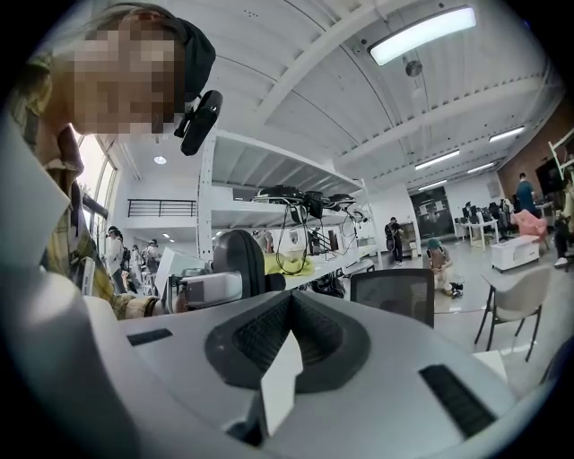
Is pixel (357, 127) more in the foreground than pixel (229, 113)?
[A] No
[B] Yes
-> A
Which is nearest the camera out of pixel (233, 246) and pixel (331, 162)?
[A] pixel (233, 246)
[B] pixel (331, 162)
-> A
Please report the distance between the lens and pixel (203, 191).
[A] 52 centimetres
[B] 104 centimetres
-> A
